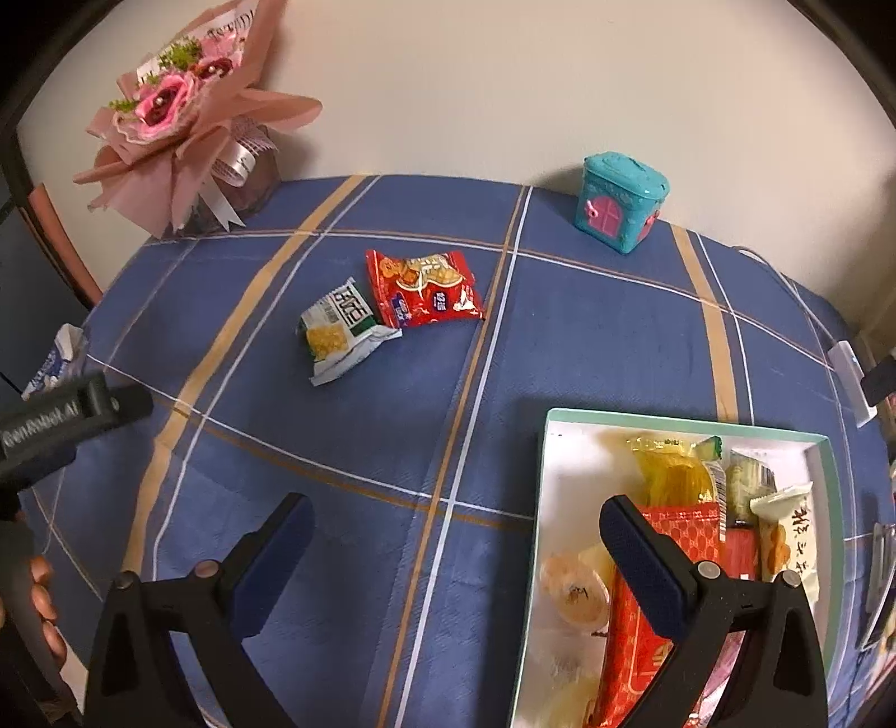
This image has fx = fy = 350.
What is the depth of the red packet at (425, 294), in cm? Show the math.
Actual size ≈ 4.8 cm
Edge pixels: (420, 257), (429, 323)
Size in the image = √((429 - 420)² + (323 - 257)²) = 67 px
Depth = focal length × actual size / size in the image = 350 × 4.8 / 67 = 25.1 cm
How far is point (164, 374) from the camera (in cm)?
24.1
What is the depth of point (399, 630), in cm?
15.5
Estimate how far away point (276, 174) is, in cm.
39.8
